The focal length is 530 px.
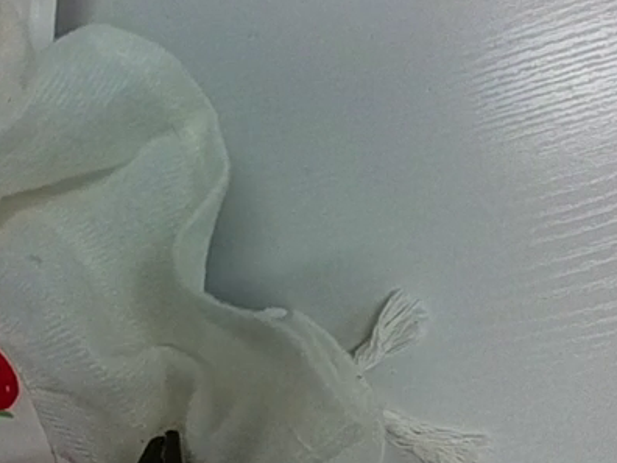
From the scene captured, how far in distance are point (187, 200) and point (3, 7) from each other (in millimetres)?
103

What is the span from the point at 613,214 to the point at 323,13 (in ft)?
0.414

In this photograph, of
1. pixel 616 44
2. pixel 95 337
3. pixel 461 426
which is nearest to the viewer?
pixel 95 337

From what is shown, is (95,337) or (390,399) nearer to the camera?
(95,337)

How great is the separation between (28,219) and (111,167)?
0.028 metres

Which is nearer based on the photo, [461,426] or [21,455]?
[21,455]

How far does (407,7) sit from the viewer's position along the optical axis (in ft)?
0.580

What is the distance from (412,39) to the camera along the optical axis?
178mm

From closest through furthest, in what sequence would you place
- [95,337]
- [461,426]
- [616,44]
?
[95,337] → [616,44] → [461,426]

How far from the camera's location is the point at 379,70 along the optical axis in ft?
0.597

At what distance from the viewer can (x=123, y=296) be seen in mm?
129

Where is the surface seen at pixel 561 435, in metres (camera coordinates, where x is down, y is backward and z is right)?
(0.075, -0.173, 0.095)

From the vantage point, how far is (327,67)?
0.612 ft

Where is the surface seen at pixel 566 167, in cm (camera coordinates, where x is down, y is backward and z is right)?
(-2.0, -16.7, 8.9)

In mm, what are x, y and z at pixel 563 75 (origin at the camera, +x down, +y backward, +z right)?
(-51, -164, 89)

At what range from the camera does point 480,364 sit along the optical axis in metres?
0.180

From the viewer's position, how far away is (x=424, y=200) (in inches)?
7.14

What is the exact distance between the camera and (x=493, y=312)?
7.00 inches

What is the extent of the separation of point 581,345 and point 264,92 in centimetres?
14.9

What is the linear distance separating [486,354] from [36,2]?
0.691 ft

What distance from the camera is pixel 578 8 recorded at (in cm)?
16.0

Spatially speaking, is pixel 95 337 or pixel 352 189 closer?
pixel 95 337

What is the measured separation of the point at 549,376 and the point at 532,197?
0.063 metres
